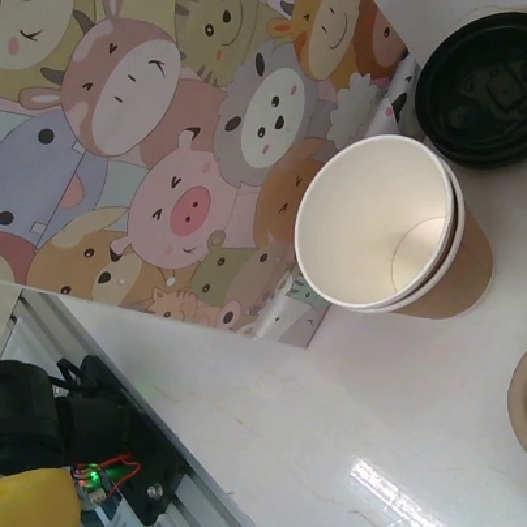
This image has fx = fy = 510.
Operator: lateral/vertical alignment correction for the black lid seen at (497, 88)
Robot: 103mm to the right, 55mm up
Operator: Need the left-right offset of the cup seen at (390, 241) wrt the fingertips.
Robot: 40mm to the right
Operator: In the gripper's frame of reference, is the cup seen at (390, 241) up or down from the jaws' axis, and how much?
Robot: 35mm down
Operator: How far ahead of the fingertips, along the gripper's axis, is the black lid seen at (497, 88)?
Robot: around 274mm
